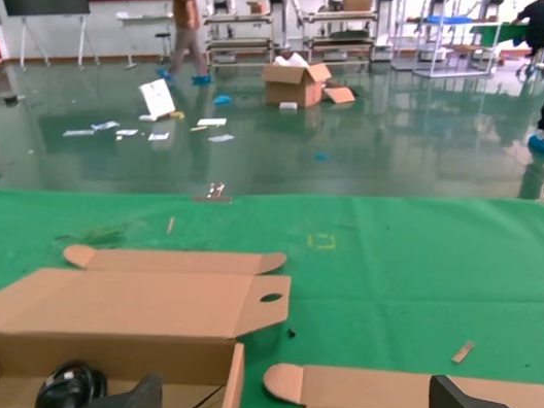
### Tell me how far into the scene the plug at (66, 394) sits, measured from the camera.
0.33 meters

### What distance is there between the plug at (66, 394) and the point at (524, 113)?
4.85 meters

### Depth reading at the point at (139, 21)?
6.43 meters

